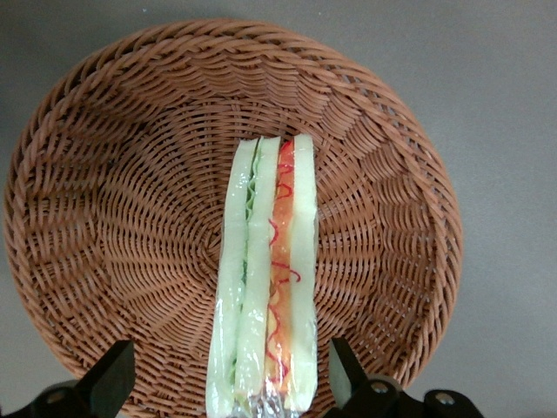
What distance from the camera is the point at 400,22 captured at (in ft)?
0.71

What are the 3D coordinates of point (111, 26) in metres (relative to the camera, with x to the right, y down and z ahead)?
(-0.116, -0.128, 0.229)

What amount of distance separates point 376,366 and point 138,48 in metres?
0.25

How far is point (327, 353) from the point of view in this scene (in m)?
0.27

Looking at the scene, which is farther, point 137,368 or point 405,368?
point 137,368

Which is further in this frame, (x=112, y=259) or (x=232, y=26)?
(x=112, y=259)

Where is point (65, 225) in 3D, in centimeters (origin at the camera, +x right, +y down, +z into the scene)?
(-15.5, 0.9, 24.1)

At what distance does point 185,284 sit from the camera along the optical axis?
26.5 cm

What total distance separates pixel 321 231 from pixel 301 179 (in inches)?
2.48

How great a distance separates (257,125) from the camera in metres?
0.23

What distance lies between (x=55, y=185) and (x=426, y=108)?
257mm

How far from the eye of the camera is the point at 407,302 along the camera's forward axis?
0.23 meters

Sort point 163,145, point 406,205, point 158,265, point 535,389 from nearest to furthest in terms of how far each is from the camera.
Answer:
point 406,205, point 163,145, point 158,265, point 535,389

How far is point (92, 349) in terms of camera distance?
0.26 m

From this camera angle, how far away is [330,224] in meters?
0.24

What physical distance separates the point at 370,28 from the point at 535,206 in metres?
0.17

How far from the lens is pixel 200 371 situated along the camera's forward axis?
0.28 meters

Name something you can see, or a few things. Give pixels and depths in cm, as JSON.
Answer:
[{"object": "basket", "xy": [104, 218], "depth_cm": 25.6}, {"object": "sandwich", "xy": [265, 271], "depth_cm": 16.8}]
